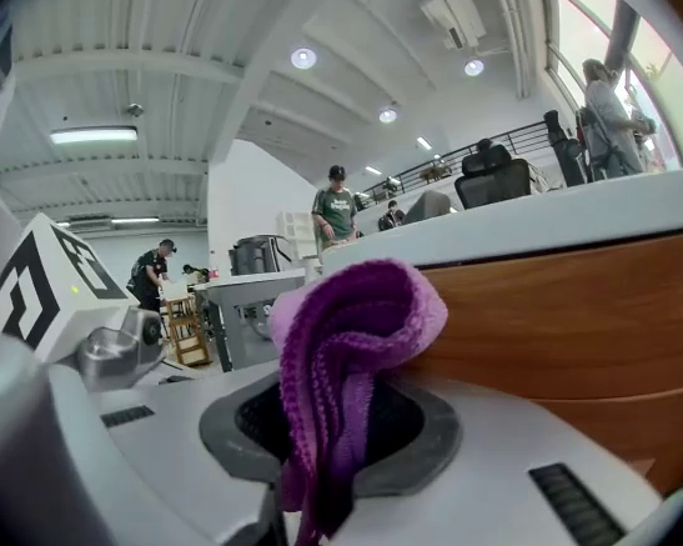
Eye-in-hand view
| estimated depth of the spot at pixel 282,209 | 3.658 metres |
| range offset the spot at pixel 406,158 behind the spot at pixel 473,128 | 1.397 metres |
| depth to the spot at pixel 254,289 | 0.724 metres |
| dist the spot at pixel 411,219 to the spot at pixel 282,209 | 3.299 metres |
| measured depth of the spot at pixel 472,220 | 0.084 metres |
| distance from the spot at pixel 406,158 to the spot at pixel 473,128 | 2.100 metres |
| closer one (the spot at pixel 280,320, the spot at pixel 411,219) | the spot at pixel 280,320 |
